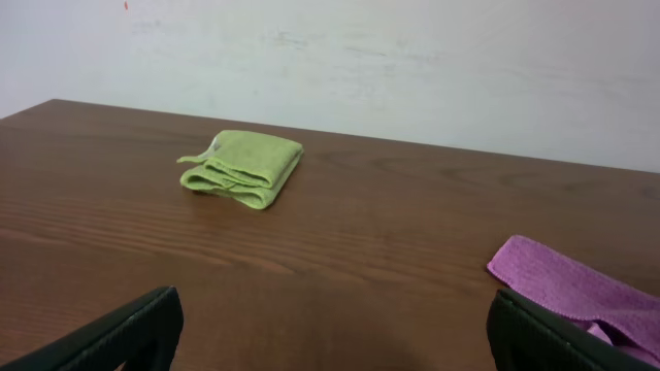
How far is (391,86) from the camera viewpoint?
600 mm

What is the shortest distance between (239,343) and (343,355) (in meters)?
0.082

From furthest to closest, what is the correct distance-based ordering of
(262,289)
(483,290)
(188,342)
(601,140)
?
(601,140), (483,290), (262,289), (188,342)

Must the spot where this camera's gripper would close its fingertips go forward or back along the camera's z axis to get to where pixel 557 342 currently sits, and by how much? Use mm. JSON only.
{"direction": "back", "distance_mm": 28}

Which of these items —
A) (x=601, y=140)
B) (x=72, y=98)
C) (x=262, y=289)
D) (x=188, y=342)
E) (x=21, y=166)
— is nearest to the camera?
(x=188, y=342)

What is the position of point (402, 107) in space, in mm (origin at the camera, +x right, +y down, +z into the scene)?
(128, -145, 615)

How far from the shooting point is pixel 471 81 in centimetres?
58.4

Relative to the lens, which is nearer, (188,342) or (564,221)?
(188,342)

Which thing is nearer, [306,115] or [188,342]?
[188,342]

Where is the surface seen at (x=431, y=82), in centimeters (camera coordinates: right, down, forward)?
(17.4, -18.4, 59.2)

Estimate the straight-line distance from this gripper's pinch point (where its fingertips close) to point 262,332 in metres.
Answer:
0.202

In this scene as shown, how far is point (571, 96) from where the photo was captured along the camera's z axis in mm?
579

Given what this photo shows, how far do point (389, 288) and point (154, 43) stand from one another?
59.2 cm

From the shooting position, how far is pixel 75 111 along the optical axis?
0.598m

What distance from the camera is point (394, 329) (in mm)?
285

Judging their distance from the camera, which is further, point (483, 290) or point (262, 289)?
point (483, 290)

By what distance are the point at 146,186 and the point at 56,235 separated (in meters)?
0.111

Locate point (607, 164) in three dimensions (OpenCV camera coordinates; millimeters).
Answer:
(522, -42, 630)

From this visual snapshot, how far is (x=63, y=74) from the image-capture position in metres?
0.643

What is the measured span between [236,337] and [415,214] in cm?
26.0

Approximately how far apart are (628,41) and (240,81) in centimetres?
65.4

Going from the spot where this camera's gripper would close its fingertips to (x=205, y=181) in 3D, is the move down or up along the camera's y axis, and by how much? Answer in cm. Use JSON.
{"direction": "up", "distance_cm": 3.9}

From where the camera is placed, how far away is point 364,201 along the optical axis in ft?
1.458

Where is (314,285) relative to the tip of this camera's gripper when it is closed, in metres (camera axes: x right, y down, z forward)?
(-0.017, 0.060, 0.220)

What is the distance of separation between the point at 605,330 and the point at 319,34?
550 millimetres

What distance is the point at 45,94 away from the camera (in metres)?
0.664

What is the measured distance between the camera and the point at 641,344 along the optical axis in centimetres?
27.5
